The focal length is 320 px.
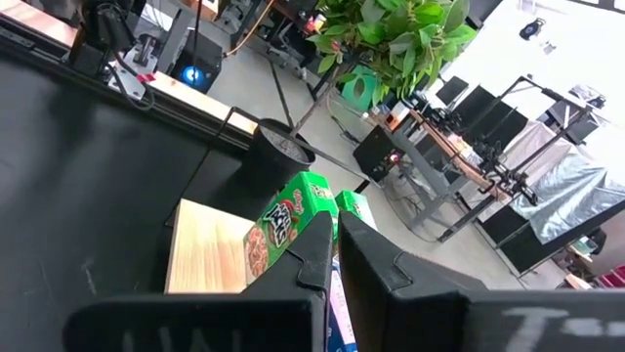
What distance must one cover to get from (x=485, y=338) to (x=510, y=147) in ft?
13.048

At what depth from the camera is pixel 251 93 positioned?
3053mm

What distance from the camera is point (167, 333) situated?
36 millimetres

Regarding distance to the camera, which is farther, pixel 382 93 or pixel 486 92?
pixel 486 92

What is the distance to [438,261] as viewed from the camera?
293.8 cm

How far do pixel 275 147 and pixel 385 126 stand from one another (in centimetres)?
327.2

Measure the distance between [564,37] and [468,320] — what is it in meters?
5.039

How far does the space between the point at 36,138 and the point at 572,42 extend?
16.343ft

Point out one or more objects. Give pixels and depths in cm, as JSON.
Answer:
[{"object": "green cereal carton", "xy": [286, 224], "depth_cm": 32.6}, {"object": "potted plant", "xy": [392, 39], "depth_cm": 39.6}]

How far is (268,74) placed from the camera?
3885 mm

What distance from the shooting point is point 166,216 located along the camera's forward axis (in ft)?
1.323

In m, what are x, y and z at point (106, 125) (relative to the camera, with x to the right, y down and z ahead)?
(-0.294, -0.069, 0.455)

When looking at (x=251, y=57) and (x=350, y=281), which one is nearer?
(x=350, y=281)

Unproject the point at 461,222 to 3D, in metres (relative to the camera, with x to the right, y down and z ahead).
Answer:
(1.598, 0.515, 3.365)

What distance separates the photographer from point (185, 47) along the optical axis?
176.6 centimetres

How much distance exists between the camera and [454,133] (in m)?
3.508

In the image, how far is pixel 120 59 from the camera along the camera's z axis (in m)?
0.489

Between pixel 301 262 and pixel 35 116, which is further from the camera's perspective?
pixel 35 116
